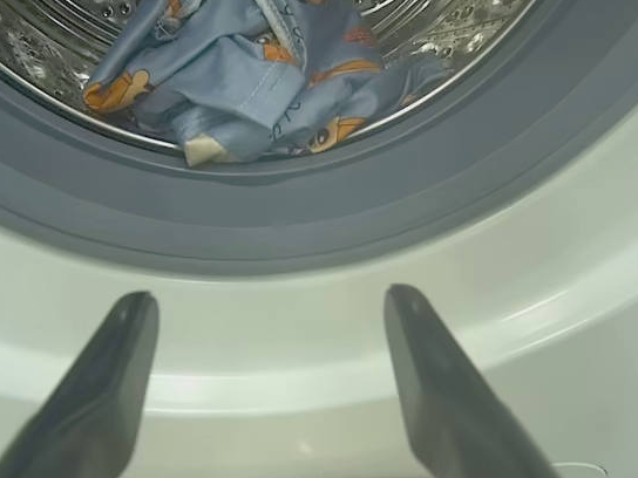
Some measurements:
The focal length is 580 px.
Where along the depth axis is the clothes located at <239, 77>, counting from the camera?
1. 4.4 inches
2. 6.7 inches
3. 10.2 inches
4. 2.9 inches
3

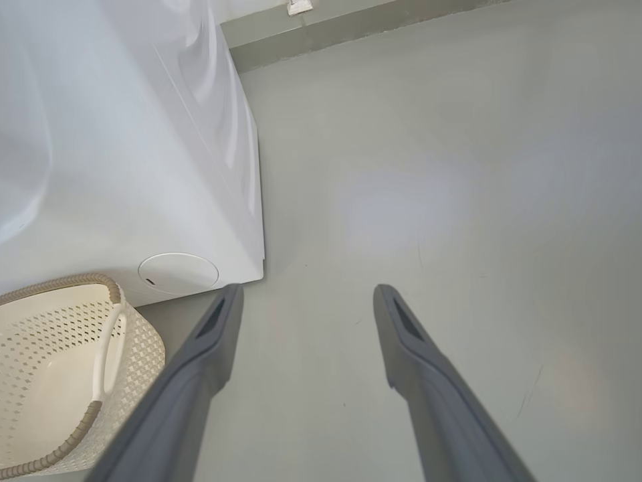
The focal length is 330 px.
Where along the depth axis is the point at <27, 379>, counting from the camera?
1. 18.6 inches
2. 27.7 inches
1

